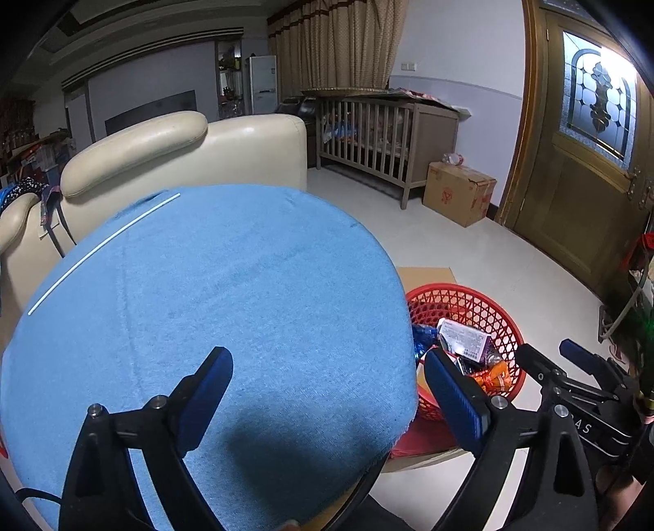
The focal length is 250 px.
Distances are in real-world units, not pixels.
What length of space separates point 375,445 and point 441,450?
0.23 meters

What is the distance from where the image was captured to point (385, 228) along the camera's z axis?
164.5 cm

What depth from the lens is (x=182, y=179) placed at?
2.121 ft

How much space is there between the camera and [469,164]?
5.828 feet

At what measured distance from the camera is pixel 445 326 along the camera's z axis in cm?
40.8

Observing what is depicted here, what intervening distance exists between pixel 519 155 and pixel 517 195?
341 millimetres

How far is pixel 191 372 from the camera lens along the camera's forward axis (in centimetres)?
23.6

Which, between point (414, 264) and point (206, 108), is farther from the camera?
point (206, 108)

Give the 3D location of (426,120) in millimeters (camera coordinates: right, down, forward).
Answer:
(720, -1139, 1431)

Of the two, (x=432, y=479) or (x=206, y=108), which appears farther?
(x=206, y=108)

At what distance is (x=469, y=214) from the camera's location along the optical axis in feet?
5.34

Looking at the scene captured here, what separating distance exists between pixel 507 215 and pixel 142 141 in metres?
2.42

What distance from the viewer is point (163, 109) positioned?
277.4cm

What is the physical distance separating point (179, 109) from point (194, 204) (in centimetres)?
417.6

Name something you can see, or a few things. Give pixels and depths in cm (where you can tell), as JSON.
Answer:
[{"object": "cream sofa", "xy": [184, 151], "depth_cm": 60.2}, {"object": "blue cloth", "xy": [213, 294], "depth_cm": 32.5}, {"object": "basket", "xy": [469, 302], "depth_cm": 40.6}, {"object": "wooden crib", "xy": [384, 135], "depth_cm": 168.4}, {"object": "cardboard box", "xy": [459, 192], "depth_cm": 159.9}, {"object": "wooden door", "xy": [588, 188]}]

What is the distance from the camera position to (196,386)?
3.00 inches

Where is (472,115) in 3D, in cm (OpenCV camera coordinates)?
(123.5, -139.3, 152.0)

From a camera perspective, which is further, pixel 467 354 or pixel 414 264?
pixel 414 264
